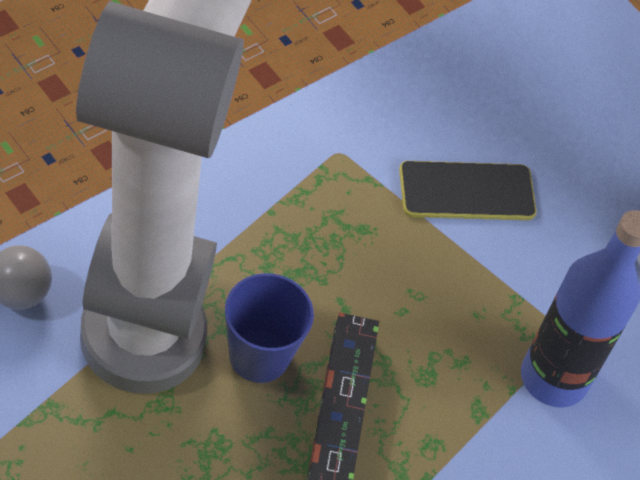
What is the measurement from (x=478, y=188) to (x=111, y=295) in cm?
50.0

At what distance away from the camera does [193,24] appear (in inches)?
55.30

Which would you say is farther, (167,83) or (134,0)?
(134,0)

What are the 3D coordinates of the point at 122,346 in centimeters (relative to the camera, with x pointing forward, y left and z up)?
(180.9, 20.1, -10.8)

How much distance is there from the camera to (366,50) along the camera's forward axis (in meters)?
3.32

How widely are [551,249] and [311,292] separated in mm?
283

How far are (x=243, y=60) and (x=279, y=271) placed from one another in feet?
4.54

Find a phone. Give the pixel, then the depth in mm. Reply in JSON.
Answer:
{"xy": [467, 190], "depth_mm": 2013}

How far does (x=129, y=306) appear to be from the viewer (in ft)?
5.63

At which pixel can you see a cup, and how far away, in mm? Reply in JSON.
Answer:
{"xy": [266, 324], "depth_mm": 1873}

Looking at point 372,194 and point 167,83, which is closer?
point 167,83

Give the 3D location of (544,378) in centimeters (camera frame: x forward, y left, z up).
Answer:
(185.4, -23.4, -14.4)

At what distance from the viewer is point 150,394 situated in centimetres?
182.8

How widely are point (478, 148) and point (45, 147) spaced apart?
123.4 cm

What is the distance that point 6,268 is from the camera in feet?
5.94

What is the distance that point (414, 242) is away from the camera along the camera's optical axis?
1975 millimetres

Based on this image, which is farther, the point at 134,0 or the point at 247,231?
the point at 134,0

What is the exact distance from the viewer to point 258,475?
1.80 m

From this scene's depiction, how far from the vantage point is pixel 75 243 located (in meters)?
1.91
